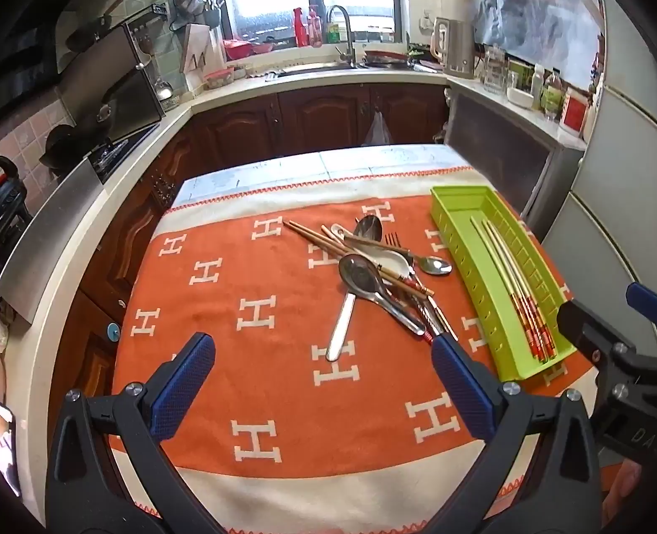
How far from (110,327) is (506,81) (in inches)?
55.56

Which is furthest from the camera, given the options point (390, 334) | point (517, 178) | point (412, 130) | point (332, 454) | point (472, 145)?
point (412, 130)

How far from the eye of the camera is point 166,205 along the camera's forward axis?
615mm

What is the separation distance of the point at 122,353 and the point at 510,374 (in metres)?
0.476

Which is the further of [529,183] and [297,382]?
[529,183]

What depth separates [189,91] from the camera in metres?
0.815

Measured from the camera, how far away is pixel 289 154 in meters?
1.008

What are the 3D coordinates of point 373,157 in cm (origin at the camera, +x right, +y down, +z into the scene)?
(10.0, -23.7, 52.2)

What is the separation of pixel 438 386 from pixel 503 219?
27.3 cm

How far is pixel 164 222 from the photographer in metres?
0.432

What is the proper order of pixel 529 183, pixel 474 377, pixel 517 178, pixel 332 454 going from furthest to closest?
1. pixel 517 178
2. pixel 529 183
3. pixel 332 454
4. pixel 474 377

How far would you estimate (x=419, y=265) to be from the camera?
1.053 feet

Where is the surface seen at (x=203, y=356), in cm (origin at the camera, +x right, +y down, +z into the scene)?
(-5.4, 3.9, 9.8)

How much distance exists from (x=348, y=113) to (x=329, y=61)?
1.833 ft

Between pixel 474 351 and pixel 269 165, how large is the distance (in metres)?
0.521

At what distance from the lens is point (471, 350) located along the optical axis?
246 millimetres

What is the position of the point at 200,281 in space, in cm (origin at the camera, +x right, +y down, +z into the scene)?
(-18.0, 2.2, 33.4)

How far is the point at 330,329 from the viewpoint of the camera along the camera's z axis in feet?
0.922

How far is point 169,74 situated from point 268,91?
50.2 cm

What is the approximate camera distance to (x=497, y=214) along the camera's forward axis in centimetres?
34.7

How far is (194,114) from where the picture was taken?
77.4 centimetres

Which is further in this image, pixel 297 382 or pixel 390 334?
pixel 390 334

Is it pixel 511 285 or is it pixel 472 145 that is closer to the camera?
pixel 511 285
